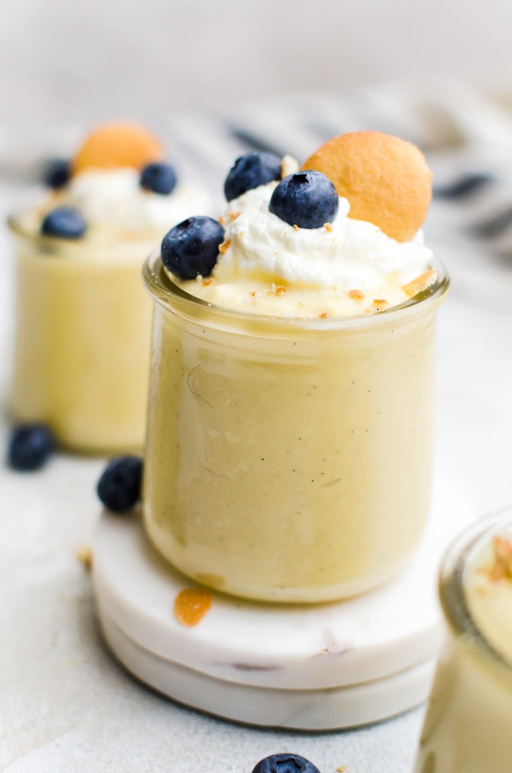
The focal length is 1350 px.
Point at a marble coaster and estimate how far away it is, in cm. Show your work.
Location: (273, 636)
Edge pixels: (103, 624), (437, 645)
Apparent size = √((437 − 103)² + (645 − 624)²) = 335 px
True size ≈ 8.5 cm
Distance from the camera = focal length × true size ÷ apparent size = 1350 × 8.5 ÷ 335 = 34.3 cm
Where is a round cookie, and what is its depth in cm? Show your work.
Location: (377, 179)
Edge pixels: (326, 142), (425, 215)
Apparent size = √((425 − 326)² + (215 − 142)²) = 123 px
True size ≈ 3.1 cm
Distance from the camera = focal length × true size ÷ apparent size = 1350 × 3.1 ÷ 123 = 34.0 cm
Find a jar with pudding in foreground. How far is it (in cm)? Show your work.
Location: (291, 391)
Edge pixels: (279, 600), (345, 136)
Apparent size = √((345 − 279)² + (600 − 136)²) = 469 px
True size ≈ 11.5 cm
Distance from the camera = focal length × true size ÷ apparent size = 1350 × 11.5 ÷ 469 = 33.1 cm
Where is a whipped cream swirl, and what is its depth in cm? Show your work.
Location: (314, 250)
Edge pixels: (226, 237), (430, 265)
Apparent size = √((430 − 226)² + (265 − 237)²) = 206 px
True size ≈ 5.0 cm
Distance from the camera = focal length × true size ÷ apparent size = 1350 × 5.0 ÷ 206 = 32.8 cm
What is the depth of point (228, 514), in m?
0.34
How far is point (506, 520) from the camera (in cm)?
30.4
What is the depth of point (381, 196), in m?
0.34
